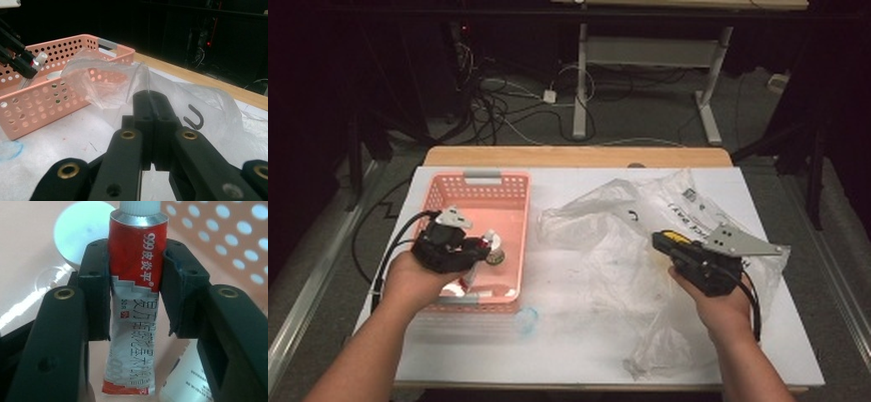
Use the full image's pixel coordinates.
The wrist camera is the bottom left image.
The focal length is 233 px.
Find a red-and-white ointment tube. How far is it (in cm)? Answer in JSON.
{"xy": [138, 253], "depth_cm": 8.7}
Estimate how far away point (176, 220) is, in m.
0.171
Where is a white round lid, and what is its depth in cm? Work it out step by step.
Pixel: (77, 236)
Opposite edges: (59, 251), (104, 202)
Apparent size = sqrt((104 - 59)**2 + (251 - 202)**2) = 67 px
Real size ~ 3.7 cm
Distance from the camera = focal length * real size / apparent size = 233 * 3.7 / 67 = 12.9 cm
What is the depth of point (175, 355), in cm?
16.1
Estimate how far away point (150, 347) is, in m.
0.112
